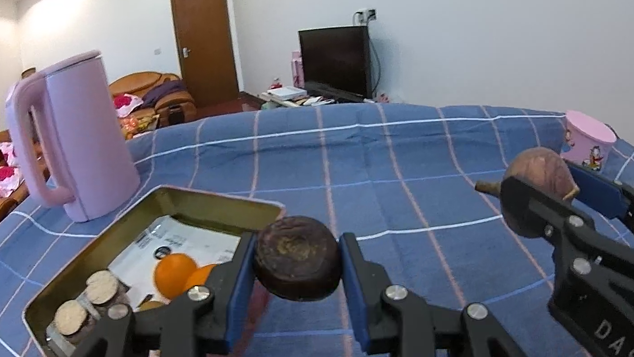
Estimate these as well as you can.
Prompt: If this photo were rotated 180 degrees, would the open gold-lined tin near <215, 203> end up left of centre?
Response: no

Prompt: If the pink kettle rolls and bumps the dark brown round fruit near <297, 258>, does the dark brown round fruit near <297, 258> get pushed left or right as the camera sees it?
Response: right

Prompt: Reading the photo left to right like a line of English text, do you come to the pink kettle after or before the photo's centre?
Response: before

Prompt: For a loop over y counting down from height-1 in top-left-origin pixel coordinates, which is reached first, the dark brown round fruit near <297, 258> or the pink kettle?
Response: the dark brown round fruit

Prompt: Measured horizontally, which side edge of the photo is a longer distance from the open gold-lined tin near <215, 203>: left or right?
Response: right

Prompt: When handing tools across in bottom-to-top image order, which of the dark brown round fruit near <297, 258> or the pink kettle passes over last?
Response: the pink kettle

